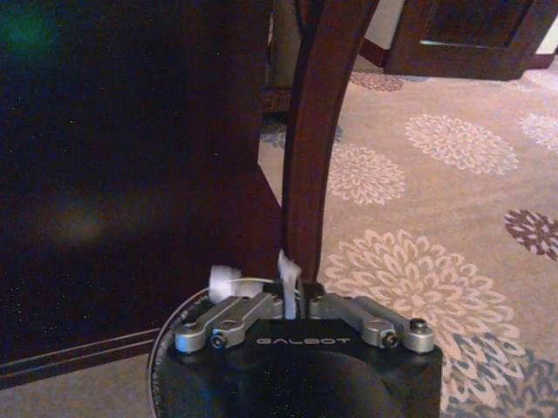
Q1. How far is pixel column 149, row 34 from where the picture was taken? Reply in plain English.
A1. Roughly 63.3 cm from the viewpoint.

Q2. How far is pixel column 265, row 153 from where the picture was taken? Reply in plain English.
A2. Roughly 113.8 cm from the viewpoint.

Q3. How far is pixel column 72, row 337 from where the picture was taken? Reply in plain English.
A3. Roughly 56.4 cm from the viewpoint.

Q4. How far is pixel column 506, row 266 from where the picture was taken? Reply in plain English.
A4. Roughly 87.9 cm from the viewpoint.

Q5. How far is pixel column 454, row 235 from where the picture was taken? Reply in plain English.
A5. Roughly 94.3 cm from the viewpoint.

